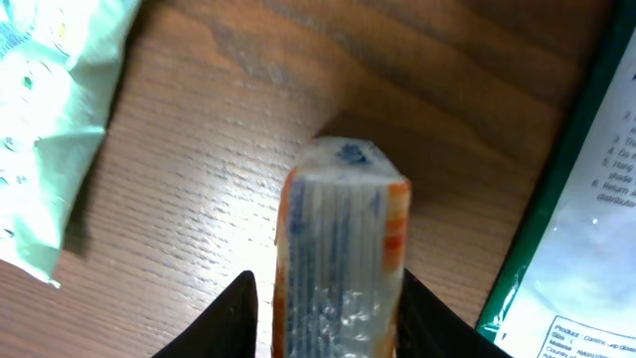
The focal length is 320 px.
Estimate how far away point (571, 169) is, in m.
0.102
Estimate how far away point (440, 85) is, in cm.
10.5
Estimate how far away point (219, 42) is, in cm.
10.8
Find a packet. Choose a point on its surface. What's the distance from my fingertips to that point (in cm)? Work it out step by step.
Where the fingertips would meet: pixel (314, 296), depth ≈ 9.5 cm
Packet: pixel (345, 198), depth ≈ 6.6 cm
Ahead = object depth - fingertip depth = 6.6 - 9.5 = -2.9 cm
Right of the fingertips ≈ 0.6 cm
Down from the fingertips ≈ -3.1 cm
Straight-line distance = sqrt(ahead^2 + right^2 + down^2) = sqrt((-2.9)^2 + 0.6^2 + (-3.1)^2) = 4.3 cm
